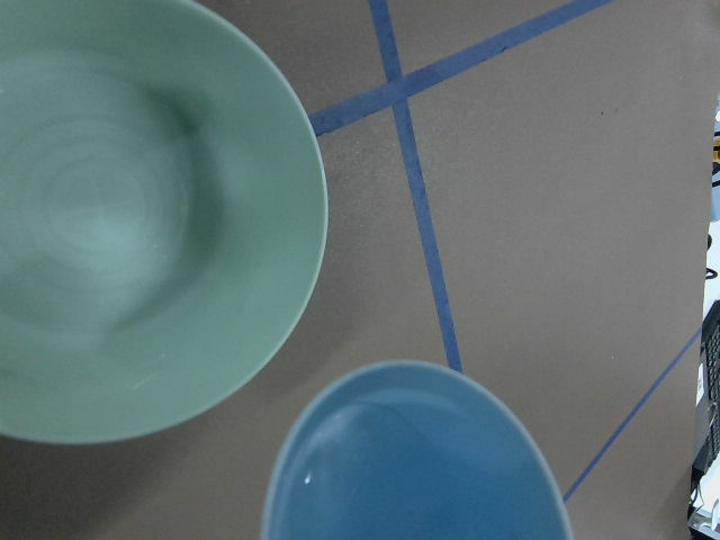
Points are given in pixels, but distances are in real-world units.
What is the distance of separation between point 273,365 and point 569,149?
0.246 m

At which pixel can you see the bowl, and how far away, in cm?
(125, 213), 16.7 cm

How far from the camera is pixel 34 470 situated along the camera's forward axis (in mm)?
172

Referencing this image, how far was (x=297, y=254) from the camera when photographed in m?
0.175

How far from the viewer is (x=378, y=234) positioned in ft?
0.822

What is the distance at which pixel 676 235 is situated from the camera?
502 mm

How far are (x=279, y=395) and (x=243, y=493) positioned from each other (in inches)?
1.81

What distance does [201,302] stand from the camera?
0.589 feet

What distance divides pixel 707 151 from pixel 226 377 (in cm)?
53.4

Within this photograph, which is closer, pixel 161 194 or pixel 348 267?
pixel 161 194

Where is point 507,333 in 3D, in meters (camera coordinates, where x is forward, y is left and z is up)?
(0.346, -0.099, -0.044)

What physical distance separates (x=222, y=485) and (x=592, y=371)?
34.5 cm

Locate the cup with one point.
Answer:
(417, 462)

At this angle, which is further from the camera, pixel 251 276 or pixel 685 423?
pixel 685 423

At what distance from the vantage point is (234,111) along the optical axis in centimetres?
16.4

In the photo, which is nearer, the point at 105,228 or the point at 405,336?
the point at 105,228

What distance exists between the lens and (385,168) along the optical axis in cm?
24.4

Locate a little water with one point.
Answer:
(311,480)

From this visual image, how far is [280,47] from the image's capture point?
197mm

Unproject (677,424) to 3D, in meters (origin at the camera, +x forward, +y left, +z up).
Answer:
(0.643, -0.394, -0.195)
